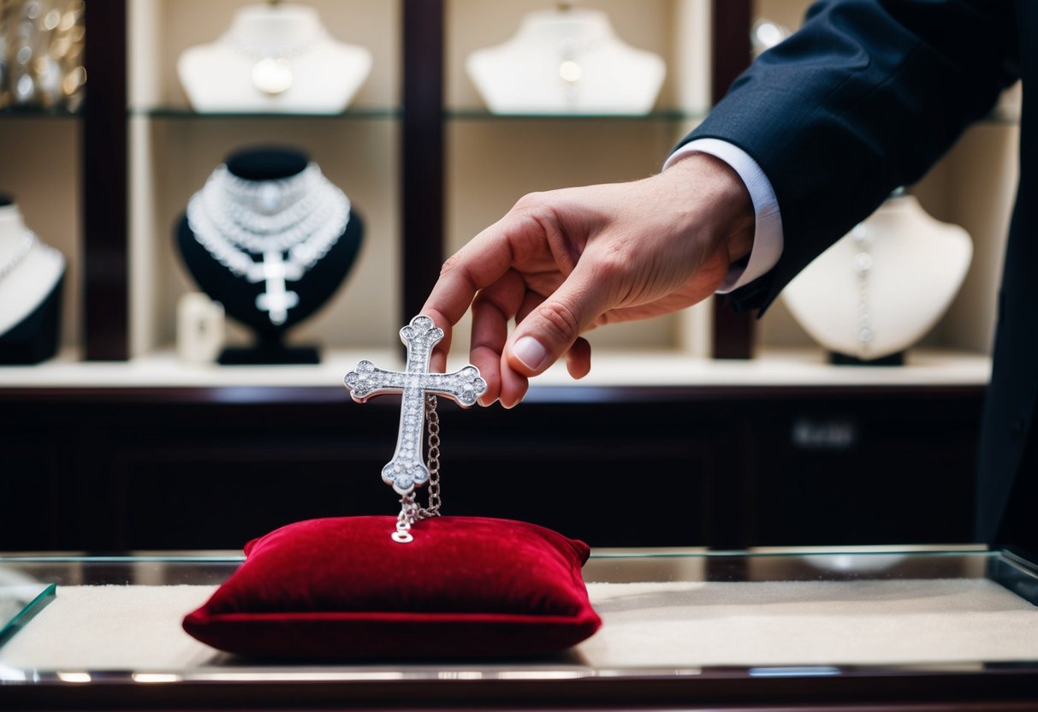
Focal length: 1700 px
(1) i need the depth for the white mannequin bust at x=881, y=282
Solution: 1.747 metres
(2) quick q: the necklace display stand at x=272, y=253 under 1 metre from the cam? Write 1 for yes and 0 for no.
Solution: 0
